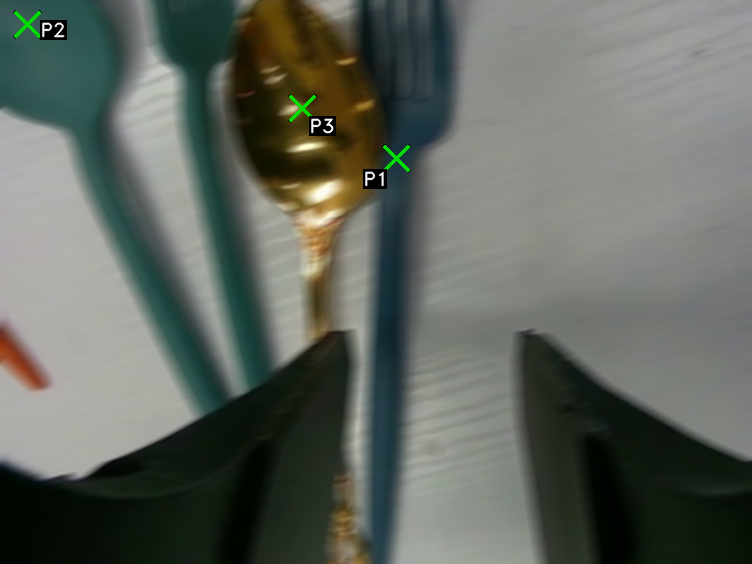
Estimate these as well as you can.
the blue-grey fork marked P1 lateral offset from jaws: 8 mm to the left
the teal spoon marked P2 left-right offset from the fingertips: 93 mm to the left
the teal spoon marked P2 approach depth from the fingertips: 55 mm
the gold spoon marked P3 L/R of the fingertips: left
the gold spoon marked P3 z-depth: 137 mm
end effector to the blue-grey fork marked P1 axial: 35 mm
